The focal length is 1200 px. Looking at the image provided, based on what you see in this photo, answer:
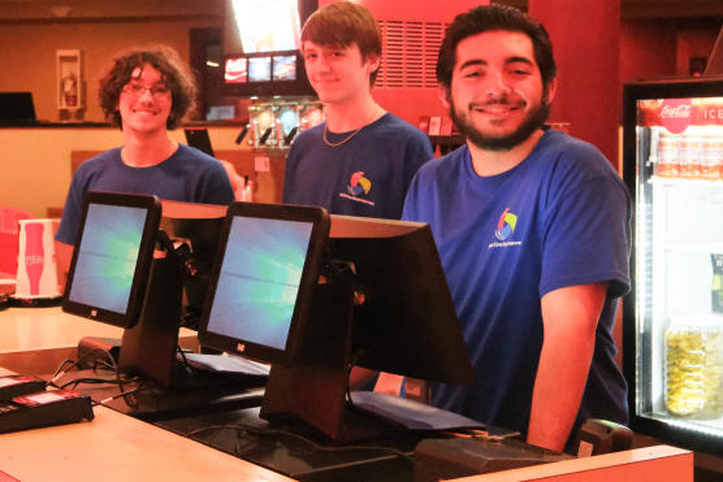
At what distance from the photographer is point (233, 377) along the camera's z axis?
7.86ft

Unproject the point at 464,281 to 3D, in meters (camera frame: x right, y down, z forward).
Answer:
(0.21, 0.08, 2.49)

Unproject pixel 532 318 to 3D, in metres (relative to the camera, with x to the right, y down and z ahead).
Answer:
(0.34, 0.15, 2.43)

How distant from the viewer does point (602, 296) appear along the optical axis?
2337mm

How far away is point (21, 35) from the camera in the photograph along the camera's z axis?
1476 centimetres

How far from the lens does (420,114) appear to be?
525cm

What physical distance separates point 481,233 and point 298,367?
0.62 metres

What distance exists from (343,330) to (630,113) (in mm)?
2765

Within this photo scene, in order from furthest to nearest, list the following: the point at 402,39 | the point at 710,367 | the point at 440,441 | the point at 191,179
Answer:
the point at 402,39
the point at 710,367
the point at 191,179
the point at 440,441

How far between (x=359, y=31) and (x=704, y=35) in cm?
1060

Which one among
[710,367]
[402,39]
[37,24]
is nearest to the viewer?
[710,367]

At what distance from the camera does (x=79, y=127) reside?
33.1 feet

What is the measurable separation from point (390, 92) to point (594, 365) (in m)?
2.83

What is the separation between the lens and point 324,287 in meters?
1.95

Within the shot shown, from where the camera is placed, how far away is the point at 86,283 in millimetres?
2464

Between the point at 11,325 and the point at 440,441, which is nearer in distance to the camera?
the point at 440,441

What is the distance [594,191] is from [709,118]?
2.03 meters

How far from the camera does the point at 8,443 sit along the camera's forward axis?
6.18 ft

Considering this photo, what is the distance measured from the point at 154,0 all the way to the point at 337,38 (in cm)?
1122

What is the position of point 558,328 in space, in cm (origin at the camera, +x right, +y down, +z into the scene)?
(37, 16, 231)

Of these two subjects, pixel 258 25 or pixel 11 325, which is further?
pixel 258 25

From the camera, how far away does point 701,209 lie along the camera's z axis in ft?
14.7

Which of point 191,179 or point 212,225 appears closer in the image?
point 212,225
